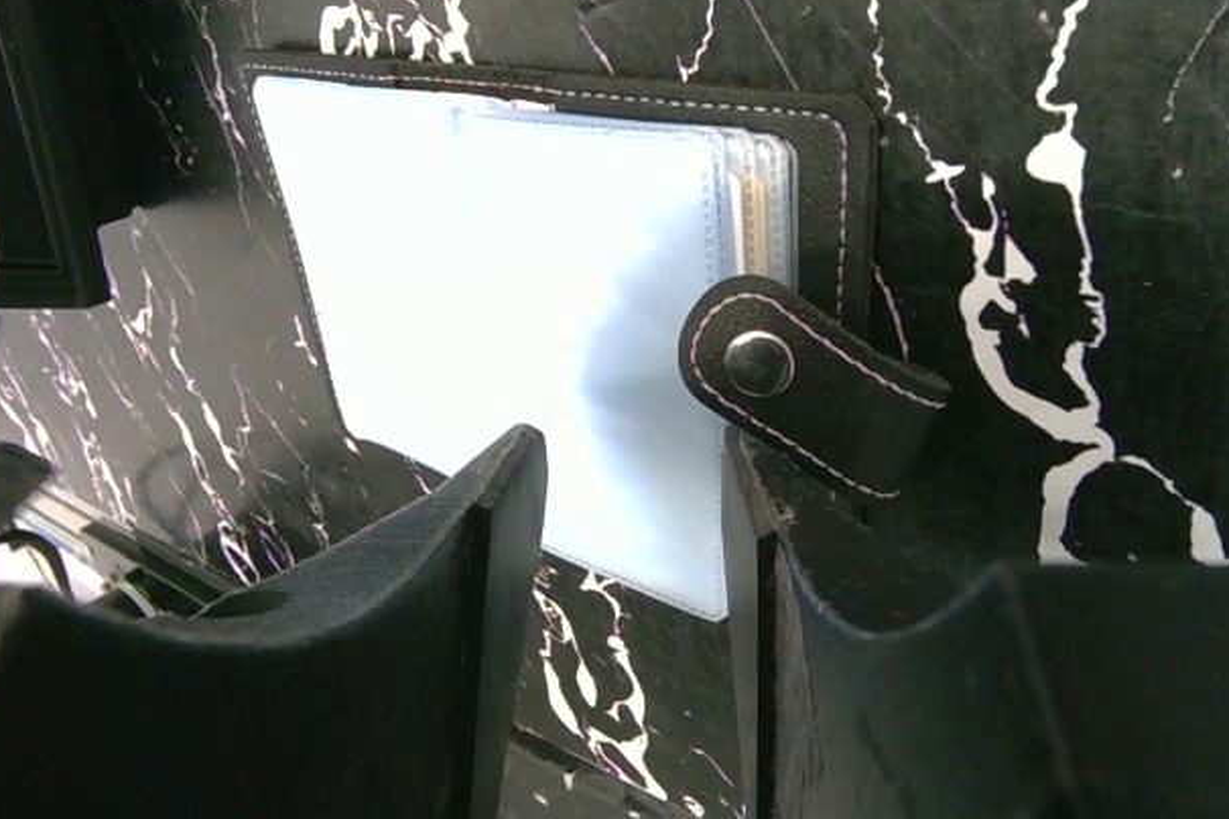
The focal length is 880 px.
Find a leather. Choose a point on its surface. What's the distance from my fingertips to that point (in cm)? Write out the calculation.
Where the fingertips would meet: at (627, 445), depth ~ 14.9 cm
Leather: at (854, 411), depth ~ 12.6 cm
Forward = object depth - fingertip depth = 12.6 - 14.9 = -2.3 cm
Right of the fingertips ~ 3.4 cm
Down from the fingertips ~ -0.7 cm
Distance = sqrt(forward**2 + right**2 + down**2) = sqrt((-2.3)**2 + 3.4**2 + (-0.7)**2) = 4.2 cm
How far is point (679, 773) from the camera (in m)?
0.232
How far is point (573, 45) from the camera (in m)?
0.151
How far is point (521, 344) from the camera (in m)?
0.180
